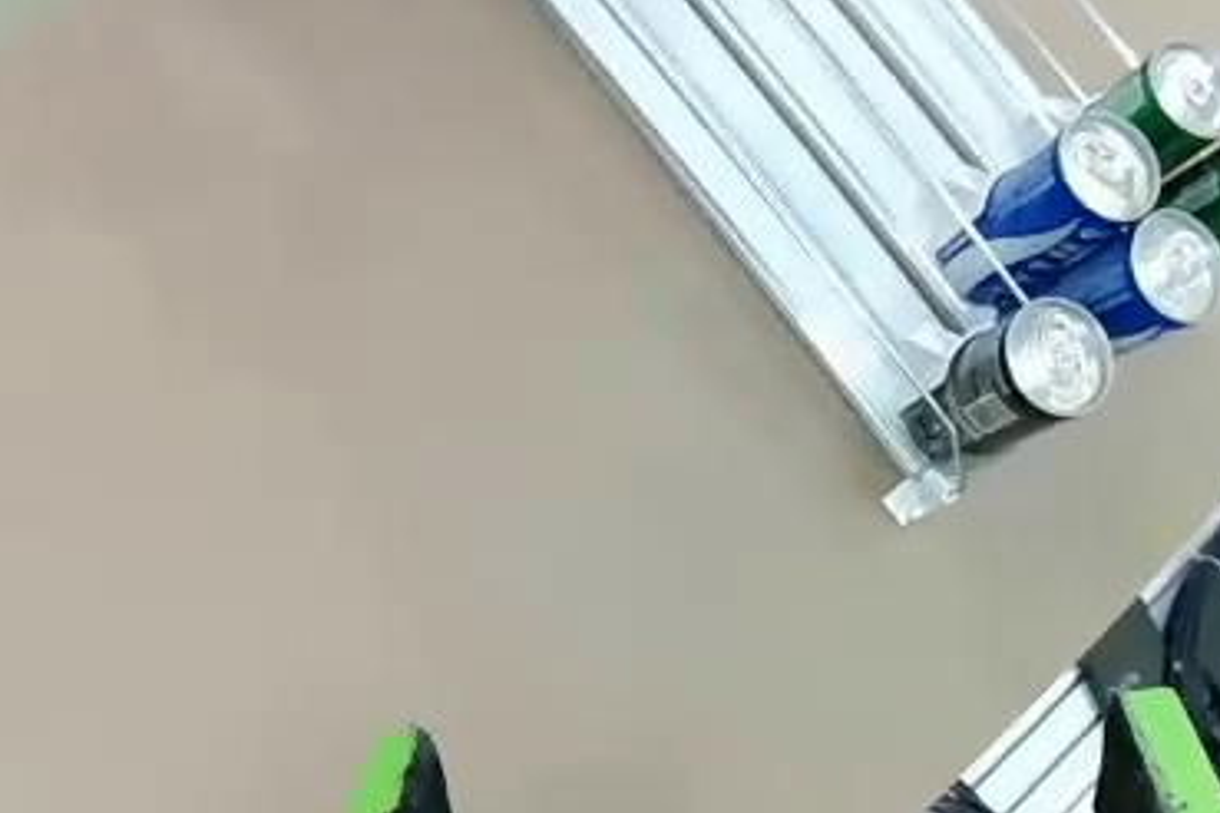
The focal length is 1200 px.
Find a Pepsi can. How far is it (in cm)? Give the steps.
Pixel: (1056, 209)
Edge pixels: (1015, 165), (1082, 255)
Size in the image = √((1082 - 1015)² + (255 - 165)²) = 112 px
True size ≈ 5.1 cm
Distance from the camera = focal length · true size / size in the image = 1200 · 5.1 / 112 = 54.6 cm
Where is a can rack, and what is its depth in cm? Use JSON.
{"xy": [798, 61], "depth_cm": 62.3}
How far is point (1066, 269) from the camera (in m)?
0.54
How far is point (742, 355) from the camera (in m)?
0.59
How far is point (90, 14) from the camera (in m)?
0.55
